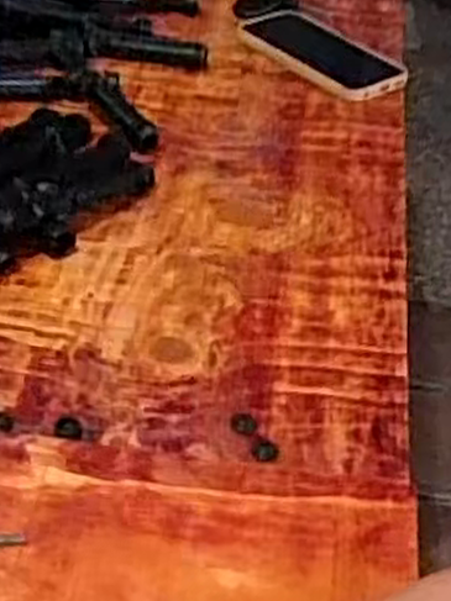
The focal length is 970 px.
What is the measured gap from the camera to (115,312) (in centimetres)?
62.8

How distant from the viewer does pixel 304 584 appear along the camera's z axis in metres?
0.47

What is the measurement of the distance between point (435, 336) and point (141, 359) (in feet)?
3.44

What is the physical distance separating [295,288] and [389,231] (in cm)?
10.0

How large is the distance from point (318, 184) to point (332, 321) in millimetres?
159

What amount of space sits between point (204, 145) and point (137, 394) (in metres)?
0.29

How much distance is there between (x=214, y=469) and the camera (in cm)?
52.4

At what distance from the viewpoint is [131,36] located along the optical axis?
0.91 metres

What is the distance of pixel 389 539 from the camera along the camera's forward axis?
0.49 metres

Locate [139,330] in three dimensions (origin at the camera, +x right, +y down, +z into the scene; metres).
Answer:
(-0.054, 0.019, 0.612)

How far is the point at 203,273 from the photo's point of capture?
0.66m

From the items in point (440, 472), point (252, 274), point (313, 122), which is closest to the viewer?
point (252, 274)

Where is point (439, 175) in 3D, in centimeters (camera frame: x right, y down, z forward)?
(43.6, -25.3, 198.1)

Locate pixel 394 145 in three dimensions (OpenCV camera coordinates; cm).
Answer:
(13.8, -12.6, 79.3)

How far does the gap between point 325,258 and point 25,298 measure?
0.21 m

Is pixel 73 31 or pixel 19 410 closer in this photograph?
pixel 19 410

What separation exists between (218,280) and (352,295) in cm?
9.1

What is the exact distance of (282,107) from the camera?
0.85m

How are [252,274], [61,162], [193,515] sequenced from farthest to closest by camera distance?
1. [61,162]
2. [252,274]
3. [193,515]

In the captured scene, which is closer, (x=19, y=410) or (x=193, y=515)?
(x=193, y=515)

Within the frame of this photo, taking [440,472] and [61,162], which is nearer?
[61,162]

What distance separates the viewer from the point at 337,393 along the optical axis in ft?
1.89

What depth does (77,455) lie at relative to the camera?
527 millimetres
